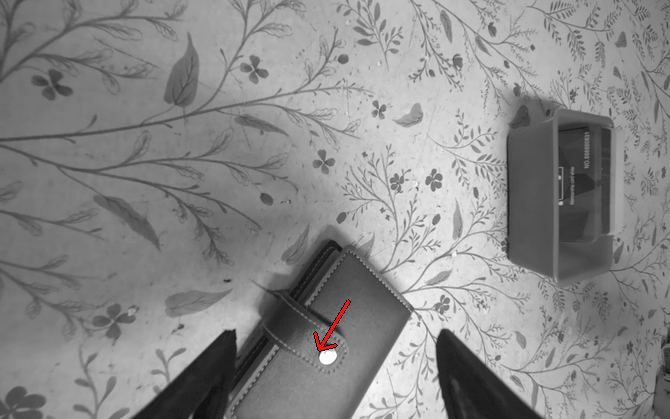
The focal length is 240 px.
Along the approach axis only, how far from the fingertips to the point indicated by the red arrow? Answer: 2.2 cm
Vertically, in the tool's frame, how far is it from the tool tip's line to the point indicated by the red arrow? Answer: 3.3 cm down
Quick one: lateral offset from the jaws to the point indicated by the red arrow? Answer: 0.8 cm to the left
